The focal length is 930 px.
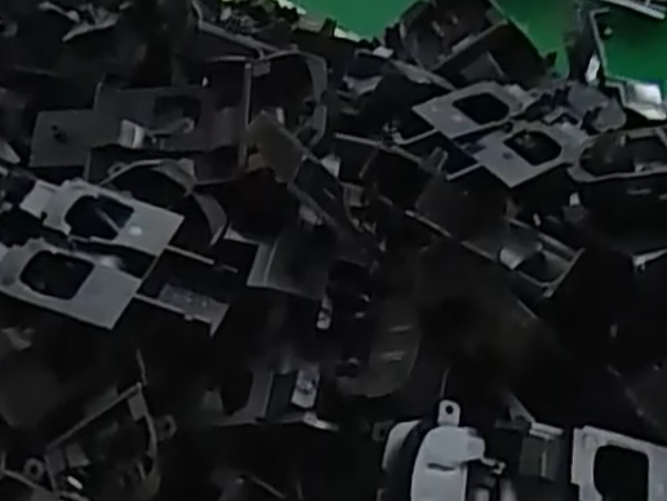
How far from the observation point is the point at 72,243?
0.26m

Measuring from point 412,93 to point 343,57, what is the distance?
5.8 cm

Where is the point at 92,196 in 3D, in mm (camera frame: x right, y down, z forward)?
(-71, -16, 278)

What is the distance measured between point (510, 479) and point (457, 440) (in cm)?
1.8

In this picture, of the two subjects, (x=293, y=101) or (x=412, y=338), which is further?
(x=293, y=101)

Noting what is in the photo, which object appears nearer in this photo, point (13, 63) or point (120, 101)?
point (120, 101)

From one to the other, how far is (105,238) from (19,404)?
52 millimetres

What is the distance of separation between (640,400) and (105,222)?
15.8cm

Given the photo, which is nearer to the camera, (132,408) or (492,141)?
(132,408)

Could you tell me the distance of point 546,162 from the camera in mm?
276

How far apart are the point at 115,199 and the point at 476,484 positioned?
0.13m

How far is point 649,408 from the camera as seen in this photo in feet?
0.81

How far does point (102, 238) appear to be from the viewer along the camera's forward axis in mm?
267

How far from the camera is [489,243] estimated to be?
0.23 m

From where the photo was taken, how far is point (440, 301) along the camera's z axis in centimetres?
23.8

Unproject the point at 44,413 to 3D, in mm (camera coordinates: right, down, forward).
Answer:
(-82, 46, 268)

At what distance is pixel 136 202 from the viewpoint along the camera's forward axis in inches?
10.91

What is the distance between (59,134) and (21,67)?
0.252 feet

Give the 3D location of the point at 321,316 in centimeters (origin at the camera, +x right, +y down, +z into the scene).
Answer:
(-0.3, 1.8, 25.8)

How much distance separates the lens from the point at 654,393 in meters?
0.24

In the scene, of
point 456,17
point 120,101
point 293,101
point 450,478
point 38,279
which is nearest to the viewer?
point 450,478

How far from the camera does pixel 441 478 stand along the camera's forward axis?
221mm

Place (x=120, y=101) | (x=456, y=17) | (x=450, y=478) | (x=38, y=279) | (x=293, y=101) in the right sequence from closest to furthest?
1. (x=450, y=478)
2. (x=38, y=279)
3. (x=293, y=101)
4. (x=120, y=101)
5. (x=456, y=17)
